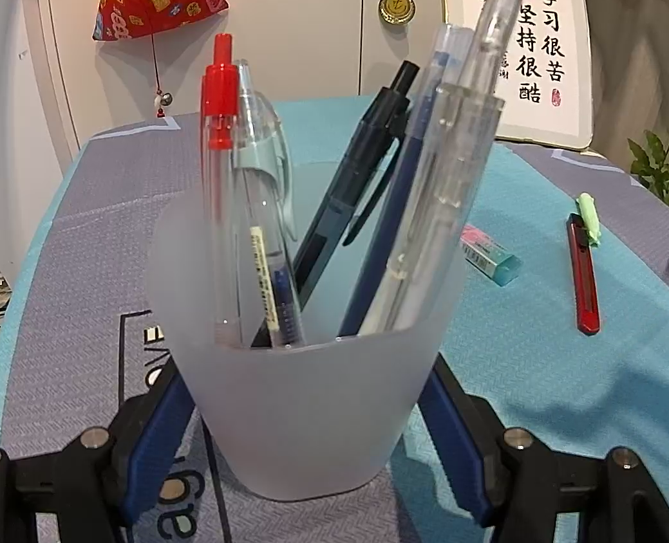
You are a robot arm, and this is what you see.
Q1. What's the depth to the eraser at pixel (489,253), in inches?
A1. 8.5 inches from the camera.

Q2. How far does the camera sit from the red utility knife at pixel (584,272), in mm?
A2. Estimated at 219 millimetres.

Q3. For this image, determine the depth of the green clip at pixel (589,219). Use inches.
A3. Maybe 10.2 inches.

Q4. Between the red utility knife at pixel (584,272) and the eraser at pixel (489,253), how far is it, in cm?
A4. Close to 7.3 centimetres.

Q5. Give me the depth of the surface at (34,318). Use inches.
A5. That's 6.9 inches.

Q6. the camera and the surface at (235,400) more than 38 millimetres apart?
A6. yes

